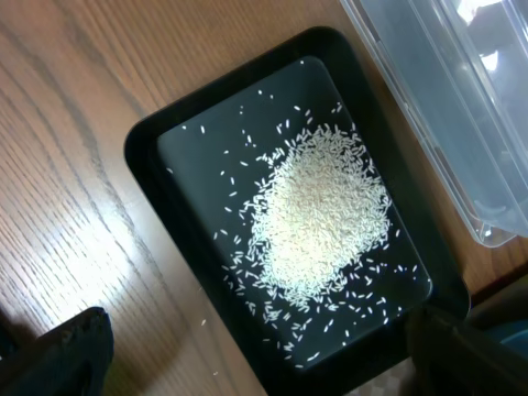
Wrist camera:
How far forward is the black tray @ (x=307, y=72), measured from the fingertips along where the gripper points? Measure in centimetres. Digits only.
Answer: 24.4
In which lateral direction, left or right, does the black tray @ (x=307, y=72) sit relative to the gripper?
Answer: right
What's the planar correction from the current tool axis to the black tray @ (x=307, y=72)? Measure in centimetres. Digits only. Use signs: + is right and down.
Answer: 4.2, -3.6
